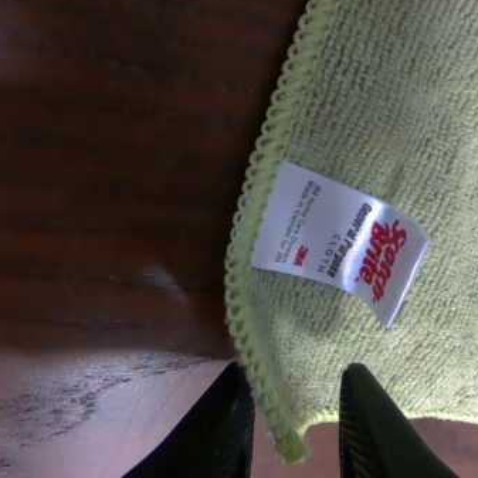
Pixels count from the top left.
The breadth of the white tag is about 0.021 metres.
